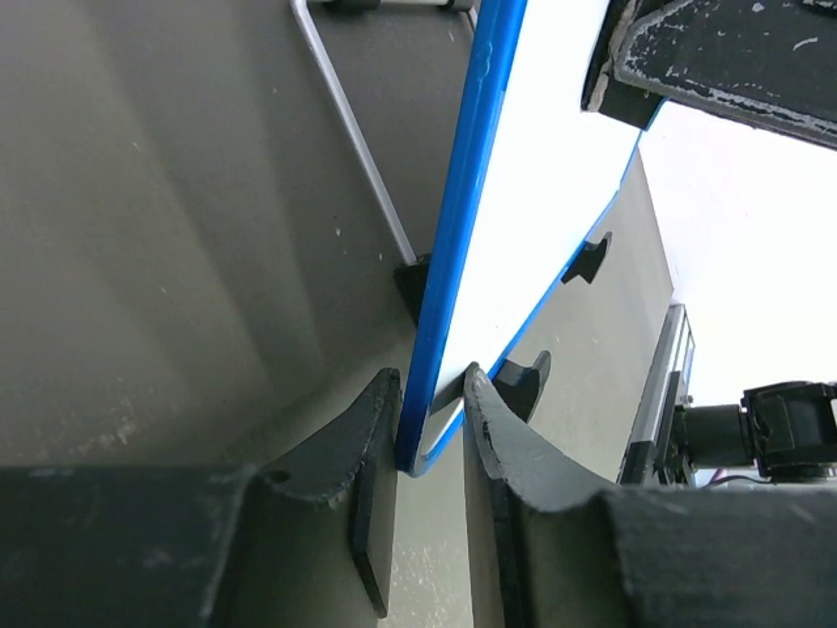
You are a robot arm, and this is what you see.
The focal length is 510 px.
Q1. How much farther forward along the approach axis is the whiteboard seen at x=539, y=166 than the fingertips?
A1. About 2.6 centimeters along the axis.

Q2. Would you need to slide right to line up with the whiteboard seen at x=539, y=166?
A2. yes

